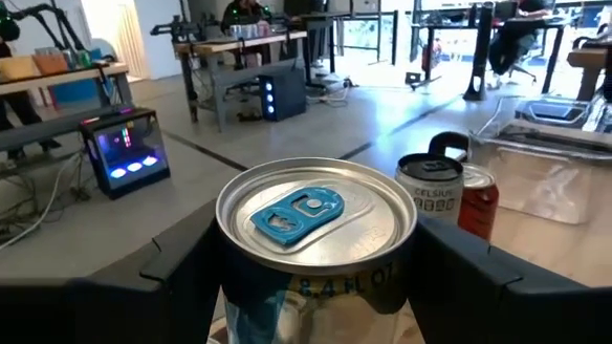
the red can seen at <476, 216> lateral offset from jaws ... Right 182 mm
distance camera to the silver can seen at <317, 214> ... 89 mm
Up or down in image to aim the jaws at the silver can seen at <317, 214> ... Up
